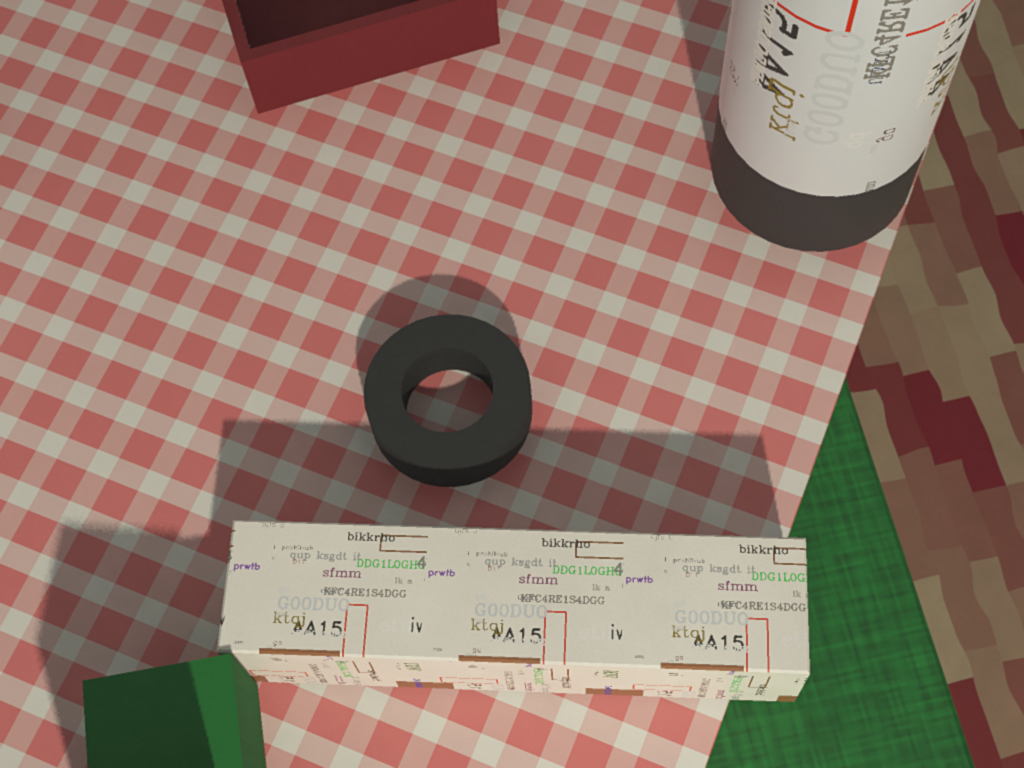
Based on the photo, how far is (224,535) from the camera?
540mm

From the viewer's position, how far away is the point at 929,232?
5.110ft

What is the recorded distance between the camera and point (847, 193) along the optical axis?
0.538 metres

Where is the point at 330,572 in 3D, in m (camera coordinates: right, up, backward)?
(-0.057, -0.059, -0.491)

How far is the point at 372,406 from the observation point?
21.14 inches

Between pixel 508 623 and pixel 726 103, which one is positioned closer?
pixel 508 623

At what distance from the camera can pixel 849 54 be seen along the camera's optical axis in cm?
46.5

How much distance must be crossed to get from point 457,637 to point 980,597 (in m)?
1.029

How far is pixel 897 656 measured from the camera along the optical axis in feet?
1.687

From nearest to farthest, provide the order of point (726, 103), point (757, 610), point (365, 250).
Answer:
point (757, 610), point (726, 103), point (365, 250)

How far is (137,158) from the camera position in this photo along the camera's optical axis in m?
0.605

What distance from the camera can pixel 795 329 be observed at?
1.847 ft

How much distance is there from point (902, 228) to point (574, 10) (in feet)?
3.299

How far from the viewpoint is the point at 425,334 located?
547 millimetres

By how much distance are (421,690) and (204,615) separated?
79mm

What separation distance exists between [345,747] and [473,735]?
0.042m

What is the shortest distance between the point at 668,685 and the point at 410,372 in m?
0.141

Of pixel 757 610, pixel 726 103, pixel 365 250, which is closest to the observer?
pixel 757 610

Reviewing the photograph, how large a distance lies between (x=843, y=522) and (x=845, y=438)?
0.102 ft

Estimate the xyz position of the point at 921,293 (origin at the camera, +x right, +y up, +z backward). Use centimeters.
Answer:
(40.3, 8.9, -153.0)

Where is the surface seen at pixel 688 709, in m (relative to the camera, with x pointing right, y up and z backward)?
(0.058, -0.106, -0.509)

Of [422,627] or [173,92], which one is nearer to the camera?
[422,627]

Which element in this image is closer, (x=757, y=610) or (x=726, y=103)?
(x=757, y=610)
